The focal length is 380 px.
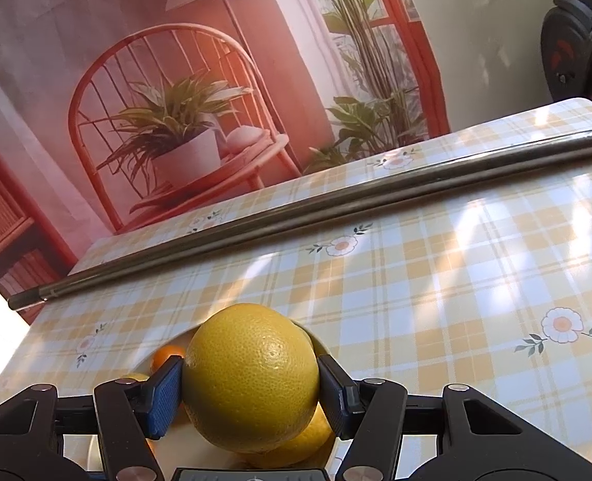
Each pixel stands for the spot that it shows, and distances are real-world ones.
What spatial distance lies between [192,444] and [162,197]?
620 millimetres

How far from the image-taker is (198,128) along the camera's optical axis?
2.457 ft

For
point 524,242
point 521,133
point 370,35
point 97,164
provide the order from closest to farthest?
point 524,242, point 521,133, point 97,164, point 370,35

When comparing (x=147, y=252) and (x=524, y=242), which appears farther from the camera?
(x=147, y=252)

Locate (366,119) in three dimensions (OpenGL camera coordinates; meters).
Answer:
(0.180, 0.300, -0.919)

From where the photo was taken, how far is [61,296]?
21.53 inches

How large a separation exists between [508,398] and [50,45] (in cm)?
83.1

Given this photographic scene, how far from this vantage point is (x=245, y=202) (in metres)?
0.55

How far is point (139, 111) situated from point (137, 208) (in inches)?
8.11

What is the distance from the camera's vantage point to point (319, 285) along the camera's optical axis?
13.38 inches

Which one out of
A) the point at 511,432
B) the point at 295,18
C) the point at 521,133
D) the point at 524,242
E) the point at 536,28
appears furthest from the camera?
the point at 536,28

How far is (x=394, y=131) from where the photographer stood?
3.144ft

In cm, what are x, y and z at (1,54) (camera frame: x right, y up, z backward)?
(-54.0, 37.6, -51.0)

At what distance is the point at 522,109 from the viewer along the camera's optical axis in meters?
1.27

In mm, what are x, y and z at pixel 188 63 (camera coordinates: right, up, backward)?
(-203, 358, -691)

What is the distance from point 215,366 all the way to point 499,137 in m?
0.46

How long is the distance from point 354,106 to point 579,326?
2.598ft

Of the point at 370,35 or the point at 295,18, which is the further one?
the point at 370,35

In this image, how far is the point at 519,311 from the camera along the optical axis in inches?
9.14

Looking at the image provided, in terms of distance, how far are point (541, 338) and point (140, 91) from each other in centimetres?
74.1

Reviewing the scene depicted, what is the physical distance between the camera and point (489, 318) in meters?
0.24

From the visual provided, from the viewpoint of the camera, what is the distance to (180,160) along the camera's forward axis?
0.76 m

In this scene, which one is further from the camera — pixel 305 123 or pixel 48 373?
pixel 305 123
